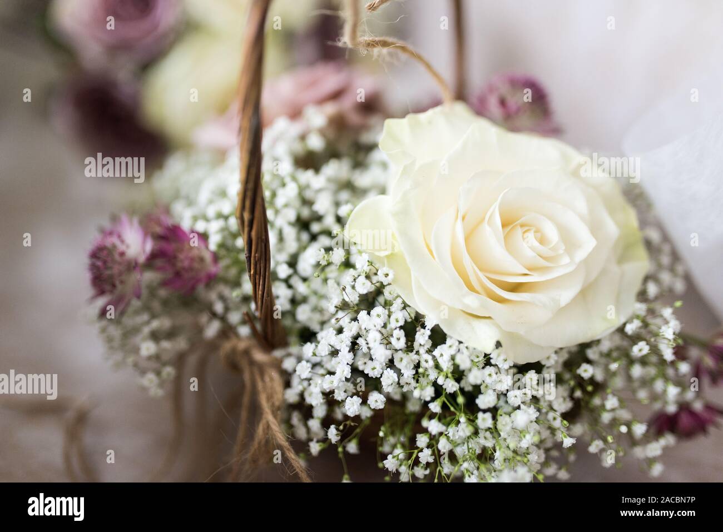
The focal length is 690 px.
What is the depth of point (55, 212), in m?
0.309
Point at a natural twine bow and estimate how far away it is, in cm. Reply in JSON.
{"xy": [265, 413], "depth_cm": 18.1}
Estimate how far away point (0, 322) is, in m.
0.268
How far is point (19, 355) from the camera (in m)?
0.260
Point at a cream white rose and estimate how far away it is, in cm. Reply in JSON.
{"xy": [500, 235], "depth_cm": 16.9}
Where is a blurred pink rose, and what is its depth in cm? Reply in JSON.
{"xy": [299, 95], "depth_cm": 25.0}
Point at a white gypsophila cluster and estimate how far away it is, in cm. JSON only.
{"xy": [479, 387], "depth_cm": 18.6}
